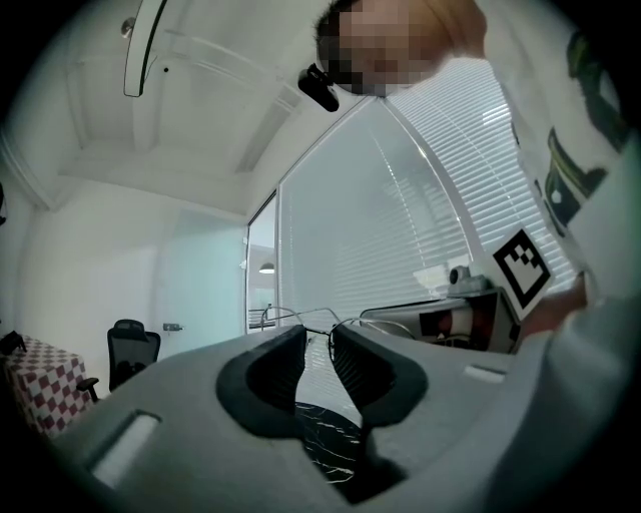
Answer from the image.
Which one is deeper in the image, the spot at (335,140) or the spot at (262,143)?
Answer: spot at (262,143)
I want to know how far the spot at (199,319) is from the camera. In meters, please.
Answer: 1.330
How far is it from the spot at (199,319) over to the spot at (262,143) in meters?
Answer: 2.631
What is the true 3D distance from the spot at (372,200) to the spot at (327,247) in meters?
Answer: 0.323
